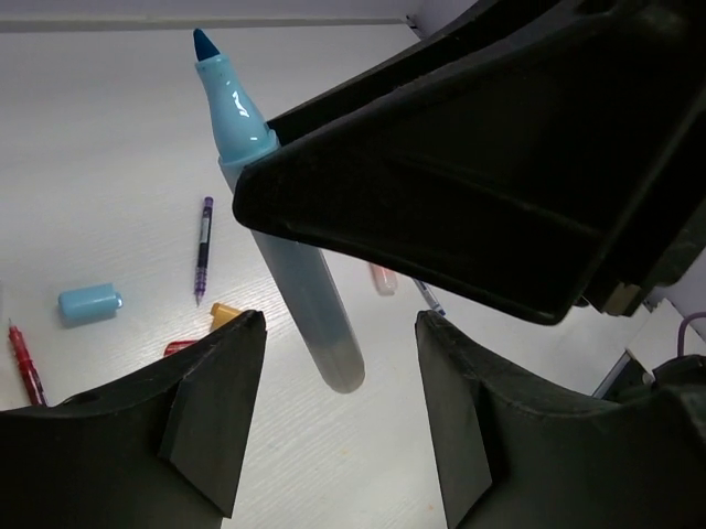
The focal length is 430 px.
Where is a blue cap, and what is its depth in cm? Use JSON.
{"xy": [96, 302], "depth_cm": 34.8}
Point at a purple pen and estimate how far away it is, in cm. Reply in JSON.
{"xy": [204, 241], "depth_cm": 42.5}
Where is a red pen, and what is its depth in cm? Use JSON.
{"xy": [30, 377], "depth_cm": 31.4}
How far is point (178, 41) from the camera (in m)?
0.556
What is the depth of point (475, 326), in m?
0.528
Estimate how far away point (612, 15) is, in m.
0.074
